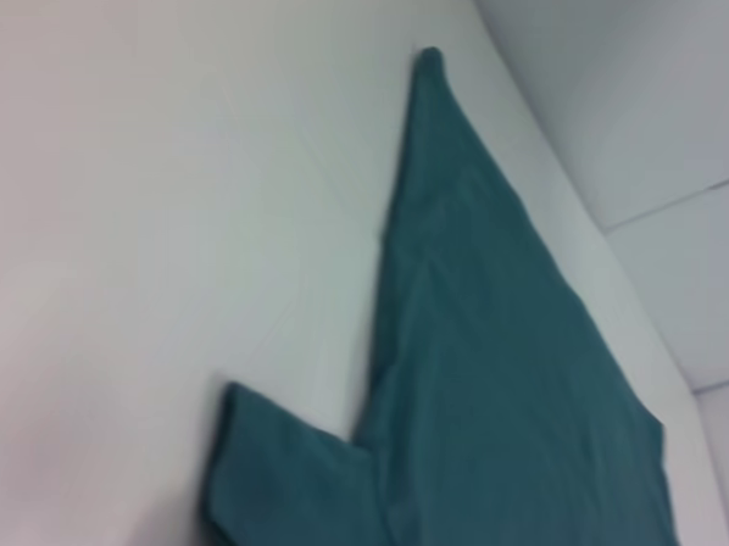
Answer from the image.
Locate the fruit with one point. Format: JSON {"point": null}
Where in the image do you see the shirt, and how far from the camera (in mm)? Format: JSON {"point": [506, 377], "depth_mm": 510}
